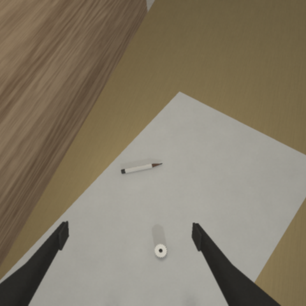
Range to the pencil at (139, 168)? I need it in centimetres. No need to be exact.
Roughly 44 centimetres.
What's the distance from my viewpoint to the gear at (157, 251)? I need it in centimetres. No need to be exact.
Roughly 35 centimetres.
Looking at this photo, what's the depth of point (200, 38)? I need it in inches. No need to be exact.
Roughly 25 inches.
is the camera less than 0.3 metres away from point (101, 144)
No.
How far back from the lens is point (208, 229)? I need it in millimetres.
Roughly 383 millimetres.
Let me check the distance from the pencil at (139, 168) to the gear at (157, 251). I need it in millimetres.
Roughly 166 millimetres.
